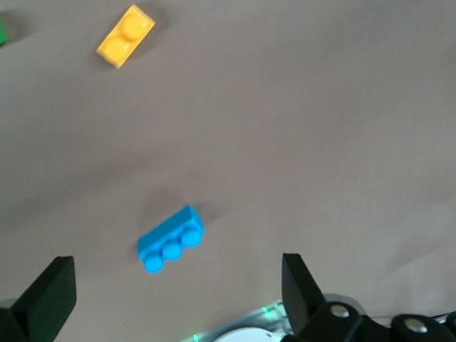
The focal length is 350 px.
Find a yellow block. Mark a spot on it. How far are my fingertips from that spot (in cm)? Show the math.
Where the fingertips would meet: at (180, 261), depth: about 16.4 cm
Yellow block: at (132, 28), depth: about 36.4 cm
Ahead = object depth - fingertip depth = 36.4 - 16.4 = 20.0 cm
Right of the fingertips: about -6.3 cm
Down from the fingertips: about -16.8 cm
Total distance = sqrt(ahead^2 + right^2 + down^2) = sqrt(20.0^2 + (-6.3)^2 + (-16.8)^2) = 26.9 cm
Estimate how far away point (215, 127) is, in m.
0.478
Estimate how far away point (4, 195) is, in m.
0.453
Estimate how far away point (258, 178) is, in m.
0.520
